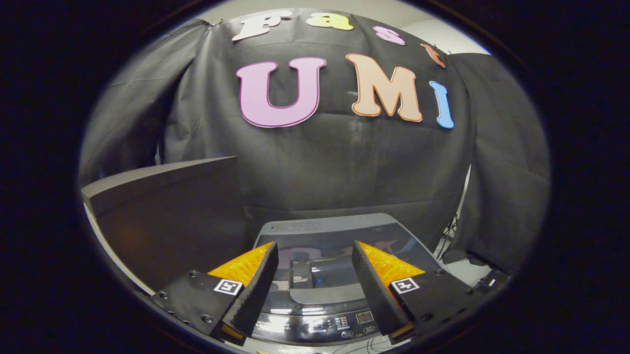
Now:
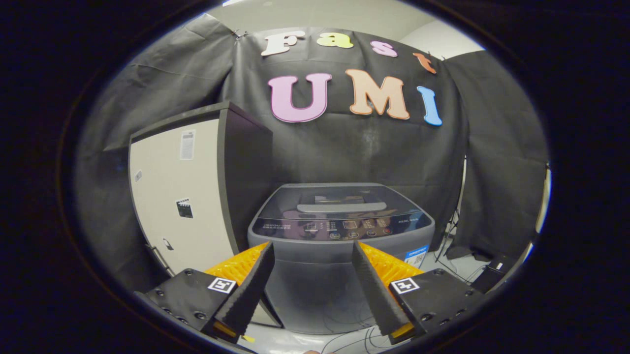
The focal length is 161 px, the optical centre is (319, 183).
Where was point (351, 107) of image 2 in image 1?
[353, 105]
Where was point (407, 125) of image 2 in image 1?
[419, 129]
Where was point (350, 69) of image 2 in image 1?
[351, 53]
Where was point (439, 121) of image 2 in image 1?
[451, 123]
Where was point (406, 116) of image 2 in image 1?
[419, 117]
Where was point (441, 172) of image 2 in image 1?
[449, 184]
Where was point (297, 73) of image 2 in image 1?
[277, 58]
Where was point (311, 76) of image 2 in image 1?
[297, 61]
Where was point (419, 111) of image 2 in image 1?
[431, 111]
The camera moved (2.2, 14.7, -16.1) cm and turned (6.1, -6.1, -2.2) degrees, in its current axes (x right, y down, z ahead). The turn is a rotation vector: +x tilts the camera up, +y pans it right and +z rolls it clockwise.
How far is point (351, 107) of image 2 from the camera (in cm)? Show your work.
Same point in image 1: (353, 105)
Lens distortion: too large to triangulate
Depth: about 59.9 cm
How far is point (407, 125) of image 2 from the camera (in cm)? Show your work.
Same point in image 1: (419, 129)
Lens distortion: too large to triangulate
Depth: about 62.1 cm
